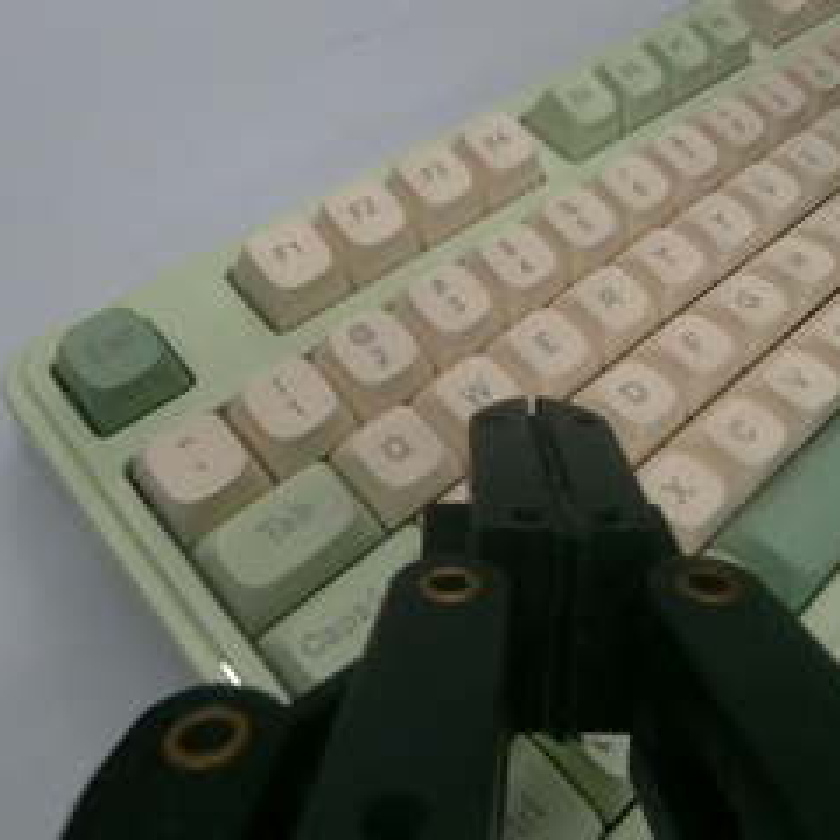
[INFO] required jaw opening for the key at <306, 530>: 17 mm.
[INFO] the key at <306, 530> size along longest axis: 26 mm.
